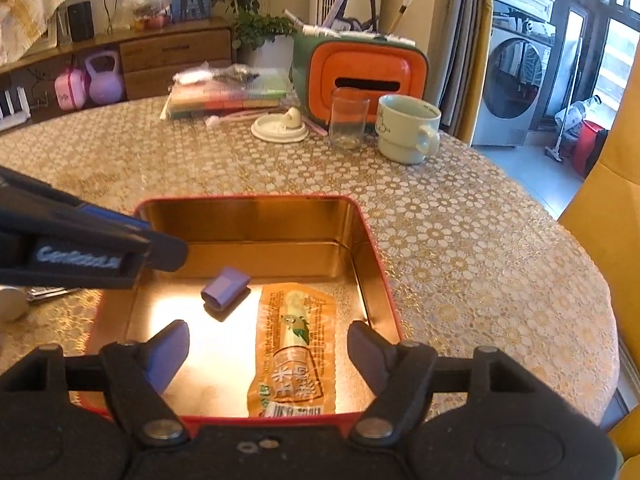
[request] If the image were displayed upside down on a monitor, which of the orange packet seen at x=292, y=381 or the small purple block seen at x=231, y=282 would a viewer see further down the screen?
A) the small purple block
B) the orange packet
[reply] A) the small purple block
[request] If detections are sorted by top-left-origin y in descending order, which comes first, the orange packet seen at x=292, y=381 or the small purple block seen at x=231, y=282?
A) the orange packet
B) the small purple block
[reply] A) the orange packet
